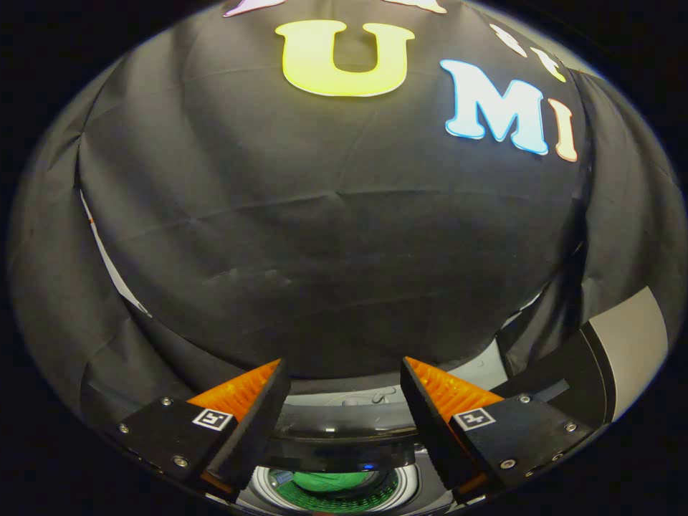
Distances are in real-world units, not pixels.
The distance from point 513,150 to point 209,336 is 1104 mm.
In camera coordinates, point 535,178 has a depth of 509 mm.
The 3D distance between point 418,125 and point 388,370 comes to 1115 mm.
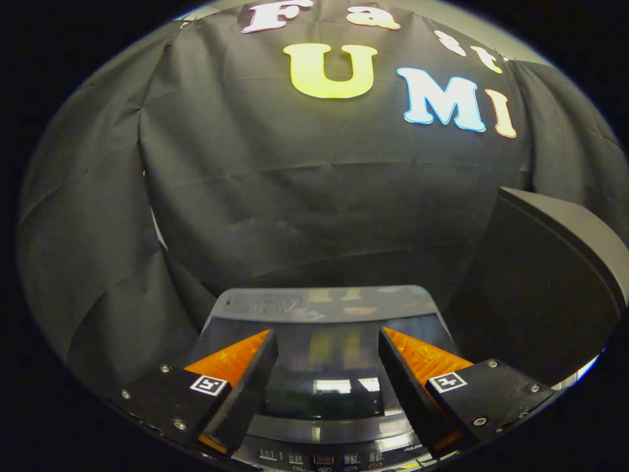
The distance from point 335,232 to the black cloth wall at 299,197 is 195 mm.
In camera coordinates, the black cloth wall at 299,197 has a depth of 702 mm.
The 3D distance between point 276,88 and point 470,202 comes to 889 mm.
